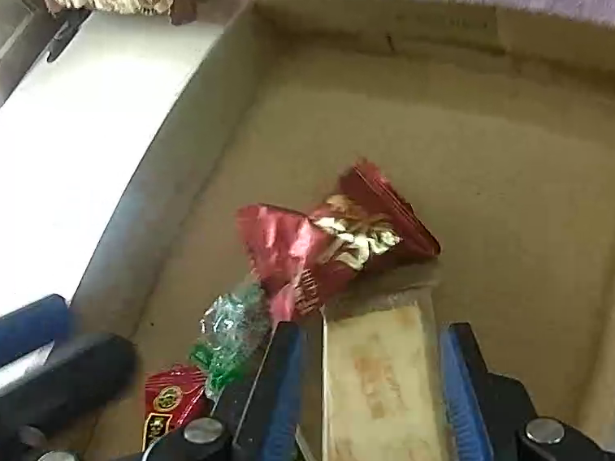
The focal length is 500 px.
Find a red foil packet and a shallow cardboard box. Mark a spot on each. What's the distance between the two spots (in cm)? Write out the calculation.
Red foil packet: at (363, 226), depth ≈ 17.2 cm
Shallow cardboard box: at (526, 131), depth ≈ 19.7 cm
Gap across the image ≈ 7.6 cm
Depth gap = 19.7 − 17.2 = 2.5 cm
Straight-line distance = √(gap across the image² + depth gap²) = √(7.6² + 2.5²) = 8.0 cm
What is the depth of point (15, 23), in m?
2.084
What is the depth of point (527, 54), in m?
0.196
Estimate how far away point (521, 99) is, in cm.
20.3
